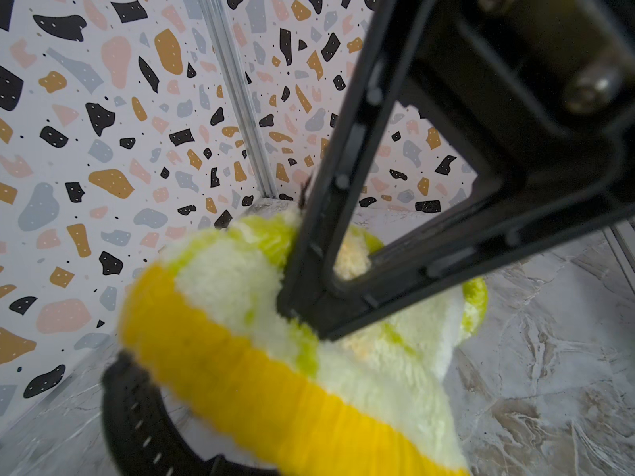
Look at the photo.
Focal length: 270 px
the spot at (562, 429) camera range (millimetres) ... 244
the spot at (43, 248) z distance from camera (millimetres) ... 395
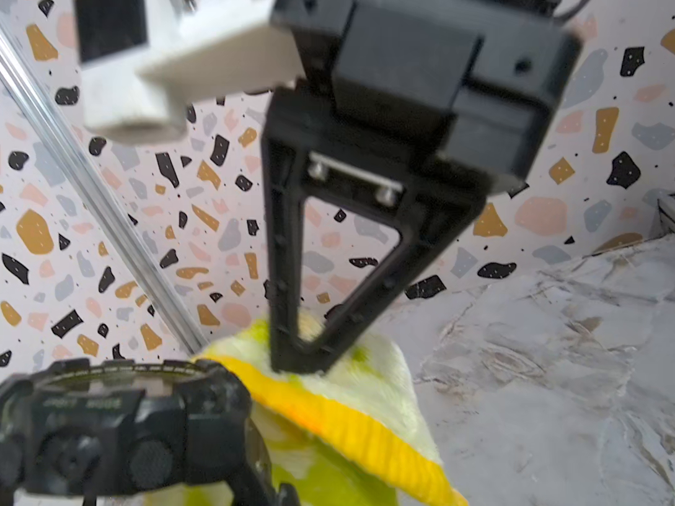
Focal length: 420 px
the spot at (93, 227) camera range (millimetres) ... 653
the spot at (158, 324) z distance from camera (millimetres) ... 732
